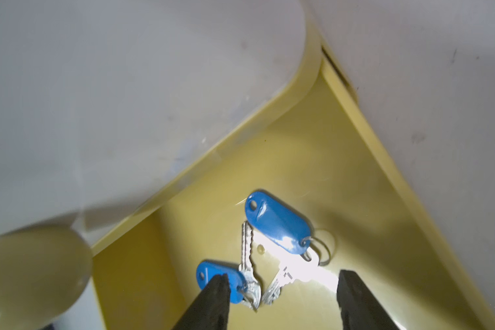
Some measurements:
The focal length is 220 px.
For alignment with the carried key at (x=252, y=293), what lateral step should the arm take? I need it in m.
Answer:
left: 0.010 m
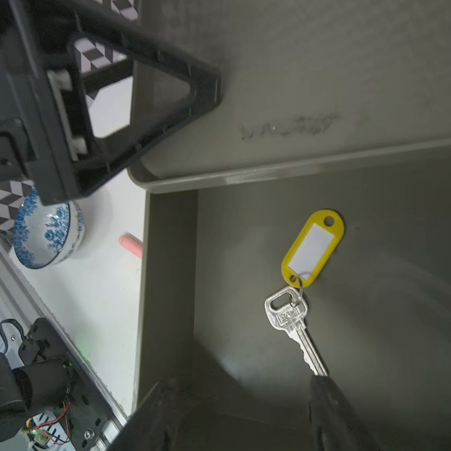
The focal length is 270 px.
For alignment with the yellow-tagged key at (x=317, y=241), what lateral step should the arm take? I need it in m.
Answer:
right: 0.070 m
